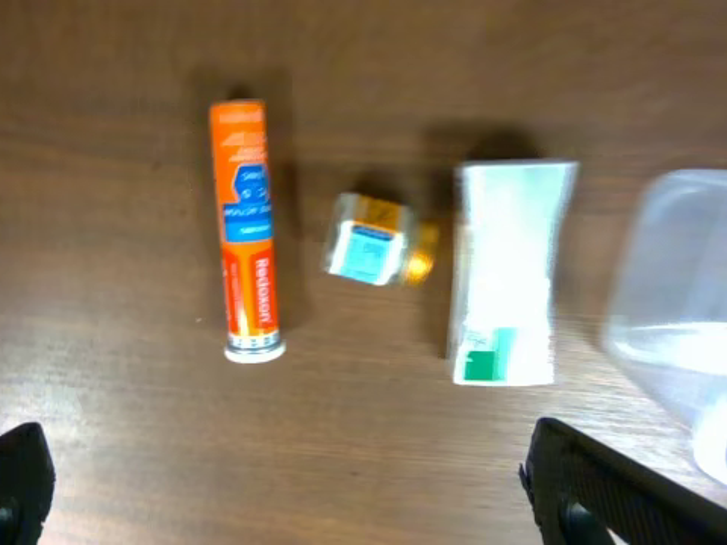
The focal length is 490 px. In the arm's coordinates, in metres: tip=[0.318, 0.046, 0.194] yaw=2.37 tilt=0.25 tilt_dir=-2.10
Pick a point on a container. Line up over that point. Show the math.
Container: at (691, 327)
Spot straight below the gripper: (314, 258)
Error right in the image ≈ 0.221 m
Error up in the image ≈ -0.036 m
Image right, in the arm's axes = (cos(yaw), sin(yaw)) = (cos(2.37), sin(2.37)) = (-0.717, 0.697)
Image up, in the arm's axes = (-sin(yaw), cos(yaw)) = (-0.697, -0.717)
Move = error right * image right + error up * image up = 0.221 * (-0.717, 0.697) + (-0.036) * (-0.697, -0.717) = (-0.133, 0.180) m
Target = tip + move = (0.318, 0.046) + (-0.133, 0.180) = (0.185, 0.226) m
Distance to move = sqrt((-0.133)^2 + 0.180^2) = 0.224 m
Already lined up (within 0.02 m)? 0.224 >= 0.02, so no
